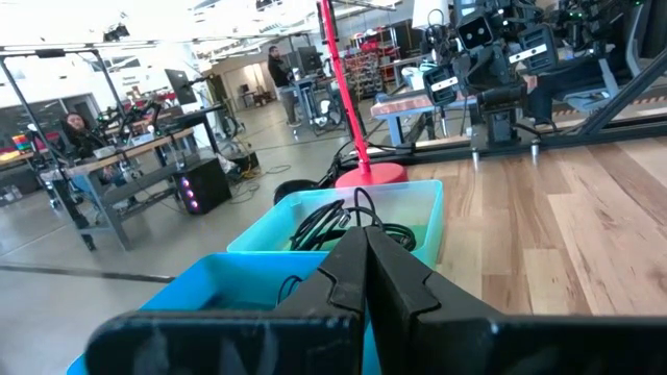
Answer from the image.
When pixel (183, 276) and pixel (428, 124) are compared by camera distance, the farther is pixel (428, 124).
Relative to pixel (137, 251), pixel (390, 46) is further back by 206 centimeters.
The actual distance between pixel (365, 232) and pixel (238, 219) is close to 337 centimeters.
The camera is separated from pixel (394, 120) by 181 centimeters.
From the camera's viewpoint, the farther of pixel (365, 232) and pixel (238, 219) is pixel (238, 219).
